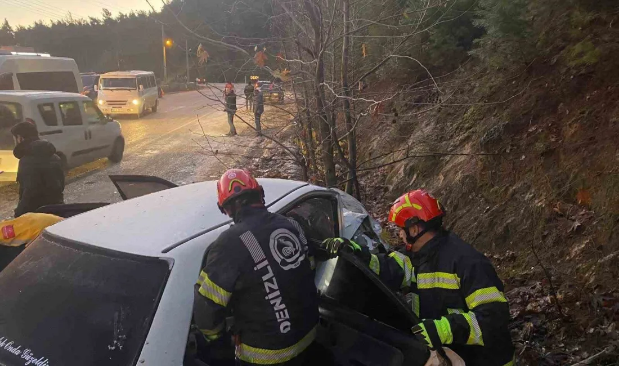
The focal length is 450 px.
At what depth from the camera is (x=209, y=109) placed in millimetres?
25188

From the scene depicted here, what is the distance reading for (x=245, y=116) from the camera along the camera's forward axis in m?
7.51

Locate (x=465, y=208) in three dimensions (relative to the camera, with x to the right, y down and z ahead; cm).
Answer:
(203, 33, 588)

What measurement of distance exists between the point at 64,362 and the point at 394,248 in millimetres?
3761

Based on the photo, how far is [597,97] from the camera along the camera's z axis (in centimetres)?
531

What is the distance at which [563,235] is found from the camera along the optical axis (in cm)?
443

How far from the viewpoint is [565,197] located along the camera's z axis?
4.76m

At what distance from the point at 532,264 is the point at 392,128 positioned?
5.49 meters

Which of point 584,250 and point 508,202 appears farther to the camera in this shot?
point 508,202

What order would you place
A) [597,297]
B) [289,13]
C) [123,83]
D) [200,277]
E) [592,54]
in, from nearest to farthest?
[200,277] < [597,297] < [592,54] < [289,13] < [123,83]

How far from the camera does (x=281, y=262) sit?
2221mm

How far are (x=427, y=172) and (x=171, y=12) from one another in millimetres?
4470

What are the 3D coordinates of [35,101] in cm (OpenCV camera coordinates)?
(-520, -154, 855)

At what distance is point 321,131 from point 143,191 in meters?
2.58

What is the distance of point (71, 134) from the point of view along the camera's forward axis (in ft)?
31.2

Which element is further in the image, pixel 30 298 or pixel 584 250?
pixel 584 250

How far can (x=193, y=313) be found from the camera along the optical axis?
2066 mm

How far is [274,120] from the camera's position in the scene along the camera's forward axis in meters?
7.22

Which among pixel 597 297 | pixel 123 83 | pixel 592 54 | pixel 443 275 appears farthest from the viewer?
pixel 123 83

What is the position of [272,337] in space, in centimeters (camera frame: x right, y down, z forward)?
(-19, 76, 223)

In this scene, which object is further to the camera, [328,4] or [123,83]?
[123,83]

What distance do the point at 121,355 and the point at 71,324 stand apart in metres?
0.34

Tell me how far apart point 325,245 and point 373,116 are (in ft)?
7.94
